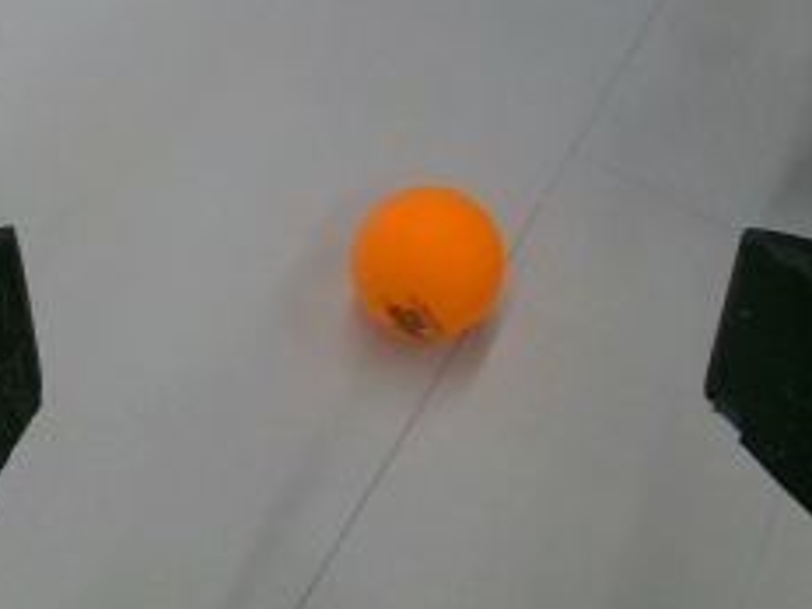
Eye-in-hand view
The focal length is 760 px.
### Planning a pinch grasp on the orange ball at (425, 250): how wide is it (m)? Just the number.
0.038

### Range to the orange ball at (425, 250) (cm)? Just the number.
18.4

